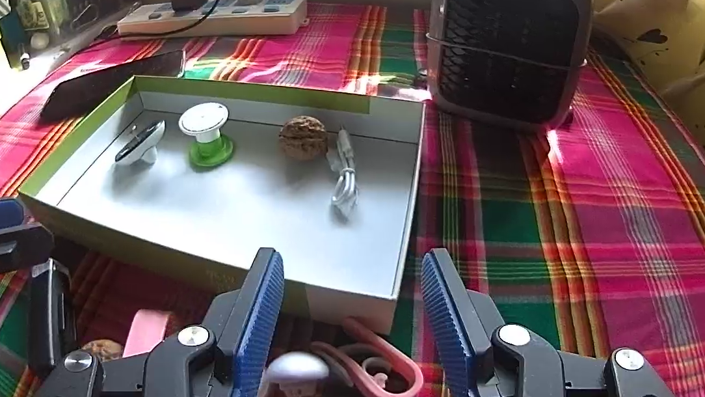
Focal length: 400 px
<question>Not the length, the width: how wide is the brown wrinkled walnut at pixel (303,136), in inches? Tell me briefly.</question>
<answer>The real-world width of the brown wrinkled walnut at pixel (303,136) is close to 1.2 inches.</answer>
<question>Depth reading at the pink strap at pixel (404,366), in inches? Tell me briefly.</question>
<answer>The distance between the lens and the pink strap at pixel (404,366) is 5.9 inches.</answer>
